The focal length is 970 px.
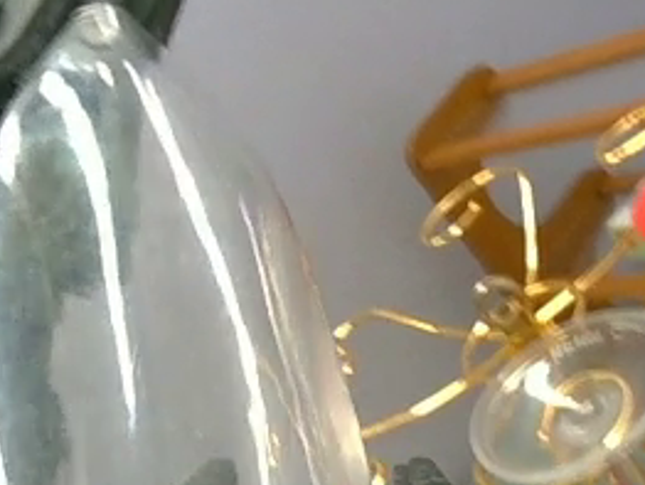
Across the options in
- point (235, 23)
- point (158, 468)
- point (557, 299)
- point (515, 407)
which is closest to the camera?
point (158, 468)

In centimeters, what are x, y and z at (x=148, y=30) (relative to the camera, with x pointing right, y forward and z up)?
(-3.4, 19.6, 4.1)

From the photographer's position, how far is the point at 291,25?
2.604ft

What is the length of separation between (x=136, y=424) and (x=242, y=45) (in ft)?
2.239

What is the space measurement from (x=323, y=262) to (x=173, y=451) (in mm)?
694

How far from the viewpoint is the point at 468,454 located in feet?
2.875

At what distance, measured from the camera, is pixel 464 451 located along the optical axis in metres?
0.875

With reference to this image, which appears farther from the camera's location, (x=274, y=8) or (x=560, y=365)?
(x=274, y=8)

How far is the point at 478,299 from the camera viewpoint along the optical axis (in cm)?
39.0

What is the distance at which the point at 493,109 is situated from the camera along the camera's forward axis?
740 millimetres

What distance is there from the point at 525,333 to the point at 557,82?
0.349 meters

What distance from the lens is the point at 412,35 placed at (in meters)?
0.833

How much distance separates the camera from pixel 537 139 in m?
0.603

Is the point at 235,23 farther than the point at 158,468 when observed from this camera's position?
Yes

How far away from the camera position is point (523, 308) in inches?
15.05

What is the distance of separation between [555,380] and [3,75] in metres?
0.186

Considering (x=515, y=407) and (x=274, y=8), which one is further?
(x=274, y=8)

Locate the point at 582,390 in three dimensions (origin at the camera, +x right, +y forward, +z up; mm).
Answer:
(80, 291, -45)

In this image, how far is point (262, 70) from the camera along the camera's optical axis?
787mm

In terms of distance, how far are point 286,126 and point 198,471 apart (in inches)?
27.14

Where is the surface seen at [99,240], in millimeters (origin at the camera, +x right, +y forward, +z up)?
(-32, 141, 0)

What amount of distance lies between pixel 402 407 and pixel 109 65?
0.709 m

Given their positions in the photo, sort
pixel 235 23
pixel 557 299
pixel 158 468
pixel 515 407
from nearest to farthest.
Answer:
pixel 158 468
pixel 515 407
pixel 557 299
pixel 235 23
